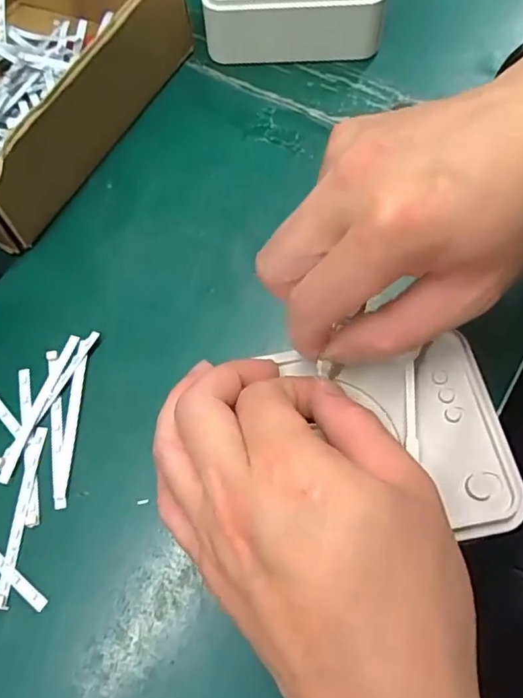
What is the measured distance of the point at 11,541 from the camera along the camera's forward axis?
259 millimetres

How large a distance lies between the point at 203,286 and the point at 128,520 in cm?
13.9

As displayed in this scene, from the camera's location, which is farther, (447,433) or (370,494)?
(447,433)

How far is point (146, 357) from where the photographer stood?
301 millimetres

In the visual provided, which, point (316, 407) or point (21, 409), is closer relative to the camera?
point (316, 407)

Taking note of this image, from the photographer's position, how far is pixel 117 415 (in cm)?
28.6

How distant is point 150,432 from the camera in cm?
28.3

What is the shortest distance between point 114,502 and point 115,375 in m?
0.070

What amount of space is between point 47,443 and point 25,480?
22 mm

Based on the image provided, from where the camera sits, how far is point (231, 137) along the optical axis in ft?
1.217

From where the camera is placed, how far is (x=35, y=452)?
279 millimetres

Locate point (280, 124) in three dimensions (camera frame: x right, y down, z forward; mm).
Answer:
(12, -154, 369)

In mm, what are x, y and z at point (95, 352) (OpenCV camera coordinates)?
(-96, 2, 300)

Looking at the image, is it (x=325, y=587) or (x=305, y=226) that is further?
(x=305, y=226)

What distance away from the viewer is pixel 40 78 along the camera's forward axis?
37.2cm

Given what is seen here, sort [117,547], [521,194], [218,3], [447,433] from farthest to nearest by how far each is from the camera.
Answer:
[218,3]
[117,547]
[447,433]
[521,194]

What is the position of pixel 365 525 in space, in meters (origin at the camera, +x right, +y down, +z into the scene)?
(0.031, 0.053, 0.158)

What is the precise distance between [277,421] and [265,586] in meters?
0.054

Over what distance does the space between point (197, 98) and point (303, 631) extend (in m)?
0.356

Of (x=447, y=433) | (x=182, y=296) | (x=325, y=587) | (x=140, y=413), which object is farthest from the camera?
(x=182, y=296)

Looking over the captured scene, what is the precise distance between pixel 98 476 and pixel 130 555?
4.4 cm

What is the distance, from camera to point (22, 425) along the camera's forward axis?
28.4 centimetres

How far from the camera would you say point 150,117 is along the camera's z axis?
377mm
